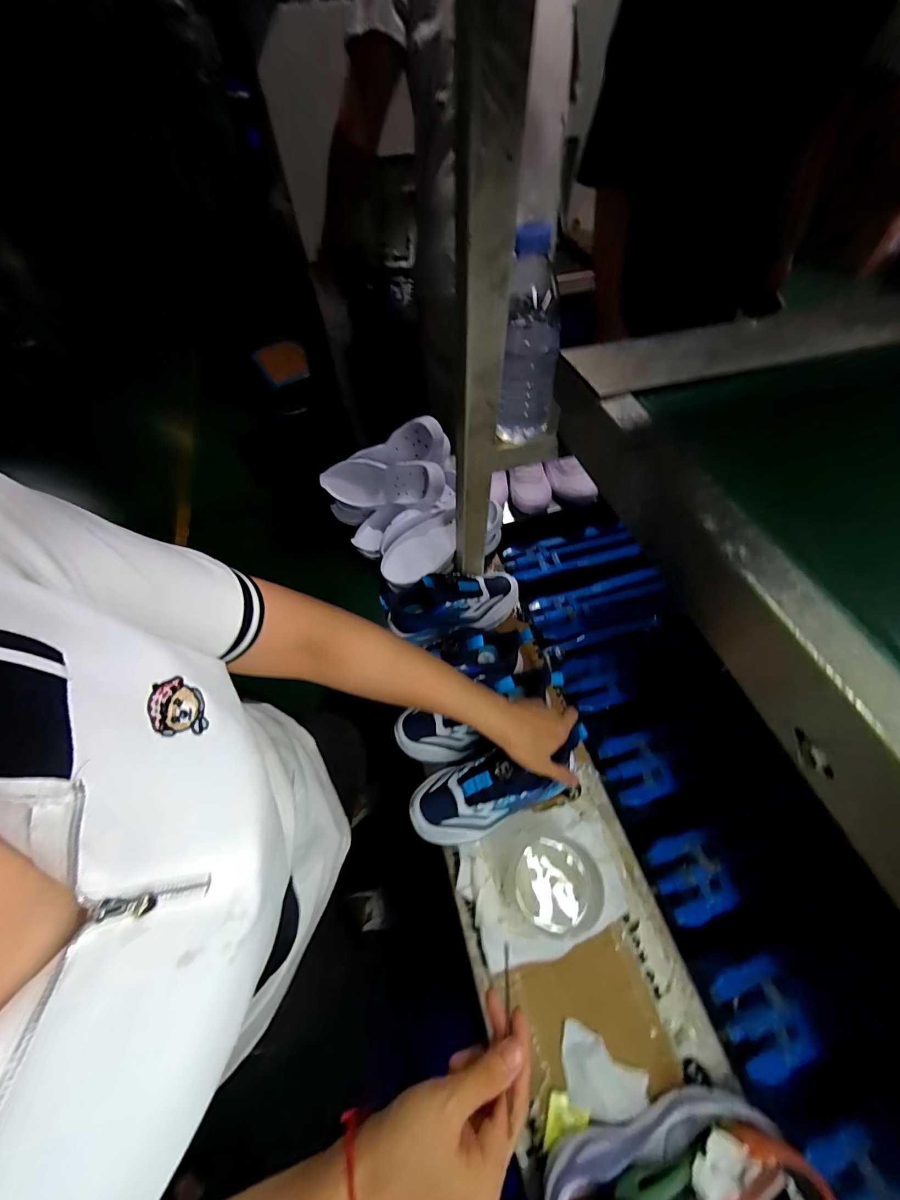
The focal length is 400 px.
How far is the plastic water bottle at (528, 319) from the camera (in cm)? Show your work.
Edges: (542, 221), (522, 443)
Real size ≈ 24.0 cm
Size in pixels = √((542 - 522)² + (443 - 221)²) = 223 px
Distance from the camera = focal length · real size / size in pixels = 400 · 24.0 / 223 = 43.0 cm
